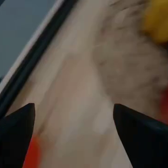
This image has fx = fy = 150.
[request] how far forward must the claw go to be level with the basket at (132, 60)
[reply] about 15.4 cm
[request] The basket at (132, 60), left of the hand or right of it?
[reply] right
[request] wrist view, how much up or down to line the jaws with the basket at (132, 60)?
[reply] 0.8 cm up
